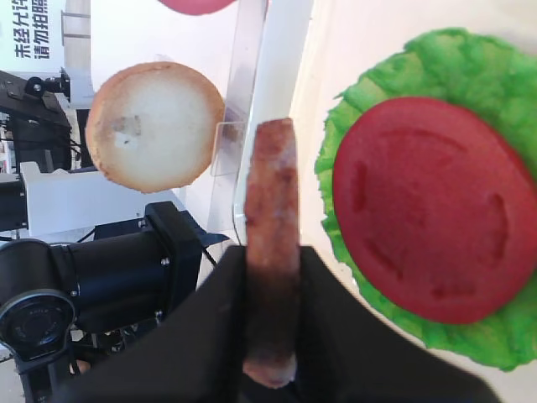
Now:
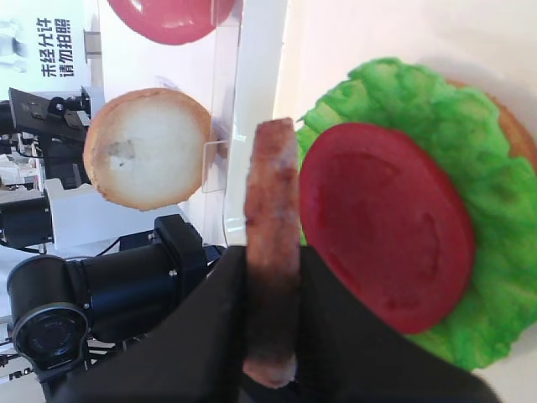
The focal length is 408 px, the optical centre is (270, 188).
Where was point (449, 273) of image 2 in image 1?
[516, 258]
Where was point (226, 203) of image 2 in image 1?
[237, 187]
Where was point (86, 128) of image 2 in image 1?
[64, 111]
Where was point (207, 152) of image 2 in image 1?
[218, 133]
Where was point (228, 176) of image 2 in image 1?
[242, 157]
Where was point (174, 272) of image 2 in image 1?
[167, 261]
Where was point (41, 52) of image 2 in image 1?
[15, 31]
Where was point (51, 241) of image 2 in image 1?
[25, 227]
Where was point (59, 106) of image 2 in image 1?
[37, 86]
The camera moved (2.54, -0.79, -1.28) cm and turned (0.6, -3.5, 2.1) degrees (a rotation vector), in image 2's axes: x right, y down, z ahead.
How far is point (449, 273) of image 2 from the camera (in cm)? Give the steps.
In image 1: (516, 258)
Lens distortion: small
With the camera's turn undone = (516, 258) rotated by (-0.6, 3.5, -2.1) degrees = (554, 255)
Parallax in x = 554 − 449 = 105 px
Pixels from centre = 554 − 270 = 284 px
Depth = (focal length × move right − pixels from centre × move ahead) / parallax = (408 × 2.54 − 284 × (-1.28)) / 105 = (1036.32 − (-363.52)) / 105 = 1399.84 / 105 = 13.3 cm
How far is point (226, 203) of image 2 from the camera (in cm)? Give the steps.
In image 1: (237, 187)
Lens distortion: small
With the camera's turn undone = (237, 187) rotated by (-0.6, 3.5, -2.1) degrees = (262, 192)
Parallax in x = 262 − 226 = 36 px
Pixels from centre = 262 − 270 = -8 px
Depth = (focal length × move right − pixels from centre × move ahead) / parallax = (408 × 2.54 − (-8) × (-1.28)) / 36 = (1036.32 − 10.24) / 36 = 1026.08 / 36 = 28.5 cm
